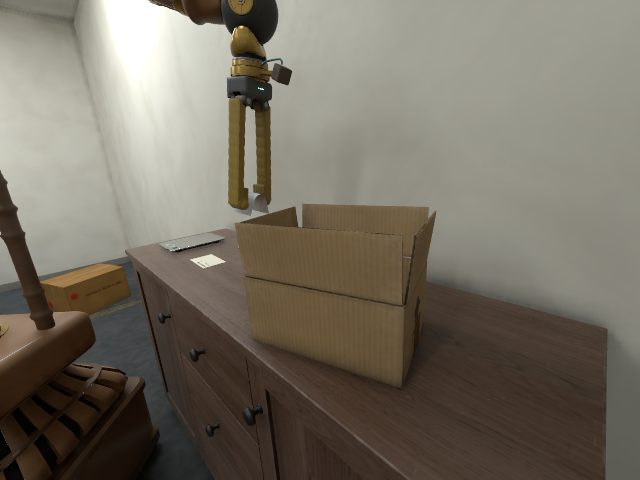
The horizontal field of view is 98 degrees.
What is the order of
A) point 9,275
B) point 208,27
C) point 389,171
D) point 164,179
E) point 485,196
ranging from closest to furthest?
point 485,196
point 389,171
point 208,27
point 164,179
point 9,275

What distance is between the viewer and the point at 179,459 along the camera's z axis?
1.116m

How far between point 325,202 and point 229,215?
0.699 m

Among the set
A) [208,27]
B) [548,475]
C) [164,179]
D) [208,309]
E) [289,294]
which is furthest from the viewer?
[164,179]

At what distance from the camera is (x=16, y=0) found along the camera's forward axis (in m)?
2.531

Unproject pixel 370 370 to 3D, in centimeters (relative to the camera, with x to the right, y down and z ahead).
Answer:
(7.1, 18.4, 39.1)

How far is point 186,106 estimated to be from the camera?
148.4cm

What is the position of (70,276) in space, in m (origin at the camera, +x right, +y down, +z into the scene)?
(-2.136, 0.312, 2.366)

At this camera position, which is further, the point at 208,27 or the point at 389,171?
the point at 208,27

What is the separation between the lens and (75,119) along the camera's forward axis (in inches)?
121.13

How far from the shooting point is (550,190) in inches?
19.79

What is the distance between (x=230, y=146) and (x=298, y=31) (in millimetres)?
560

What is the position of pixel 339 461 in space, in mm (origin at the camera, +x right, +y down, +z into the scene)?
(27, 310, 387)

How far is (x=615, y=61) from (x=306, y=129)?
69.2 cm

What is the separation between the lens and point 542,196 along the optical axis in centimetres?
51.3

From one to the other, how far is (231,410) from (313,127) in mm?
814

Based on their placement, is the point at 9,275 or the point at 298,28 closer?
the point at 298,28

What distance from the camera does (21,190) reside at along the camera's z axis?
287.2 centimetres

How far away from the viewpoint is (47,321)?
30.87 inches

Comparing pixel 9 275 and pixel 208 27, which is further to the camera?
pixel 9 275

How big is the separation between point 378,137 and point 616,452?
808 millimetres

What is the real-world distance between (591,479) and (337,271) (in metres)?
0.317

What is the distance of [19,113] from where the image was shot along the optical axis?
278.2 centimetres
